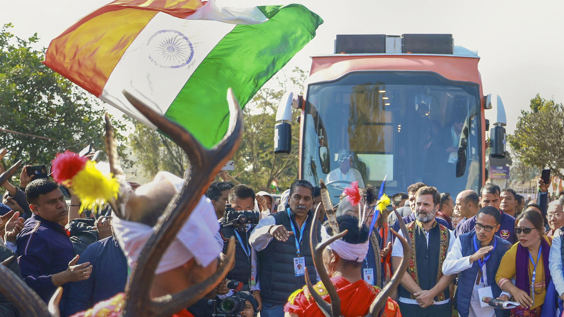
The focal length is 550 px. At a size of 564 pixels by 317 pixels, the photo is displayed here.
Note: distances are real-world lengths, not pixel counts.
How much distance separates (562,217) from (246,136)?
20429 millimetres

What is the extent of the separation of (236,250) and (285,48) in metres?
3.66

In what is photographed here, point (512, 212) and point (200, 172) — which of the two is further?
point (512, 212)

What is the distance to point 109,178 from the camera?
1650 mm

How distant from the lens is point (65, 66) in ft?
19.8

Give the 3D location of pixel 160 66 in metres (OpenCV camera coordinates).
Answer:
(-1.48, -1.13, 6.68)

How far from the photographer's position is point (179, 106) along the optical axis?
6.84 metres

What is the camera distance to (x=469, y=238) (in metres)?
5.08

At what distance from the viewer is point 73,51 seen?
611cm

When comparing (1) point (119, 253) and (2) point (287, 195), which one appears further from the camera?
(2) point (287, 195)

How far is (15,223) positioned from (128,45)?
270 centimetres

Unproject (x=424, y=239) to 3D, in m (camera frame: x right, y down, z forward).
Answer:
(1.34, 0.77, 5.16)

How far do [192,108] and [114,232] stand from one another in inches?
193

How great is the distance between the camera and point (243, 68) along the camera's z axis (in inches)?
287

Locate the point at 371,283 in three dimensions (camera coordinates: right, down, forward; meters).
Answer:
(0.76, 1.06, 4.66)

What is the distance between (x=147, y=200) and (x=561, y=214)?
5.43m

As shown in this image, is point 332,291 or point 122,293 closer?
point 122,293

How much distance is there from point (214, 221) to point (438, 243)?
3.56 metres

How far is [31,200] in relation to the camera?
4.17 metres

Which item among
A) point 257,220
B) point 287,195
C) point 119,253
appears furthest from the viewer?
point 287,195

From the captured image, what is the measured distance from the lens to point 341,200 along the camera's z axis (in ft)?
16.9

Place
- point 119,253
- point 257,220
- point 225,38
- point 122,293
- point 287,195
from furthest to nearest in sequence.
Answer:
point 225,38
point 287,195
point 257,220
point 119,253
point 122,293

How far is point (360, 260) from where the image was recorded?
9.80 feet
